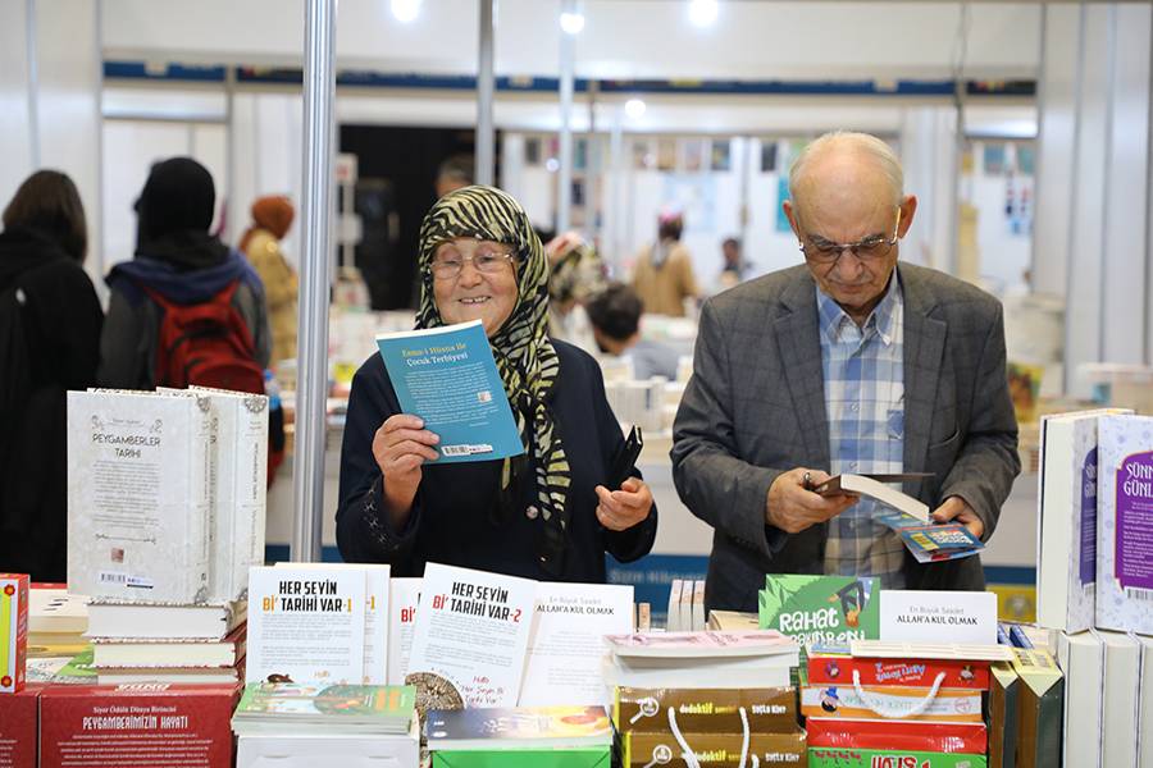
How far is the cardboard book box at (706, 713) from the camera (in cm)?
168.8
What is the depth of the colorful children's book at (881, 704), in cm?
177.3
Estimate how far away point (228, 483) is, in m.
1.86
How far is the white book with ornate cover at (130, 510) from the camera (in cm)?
181.3
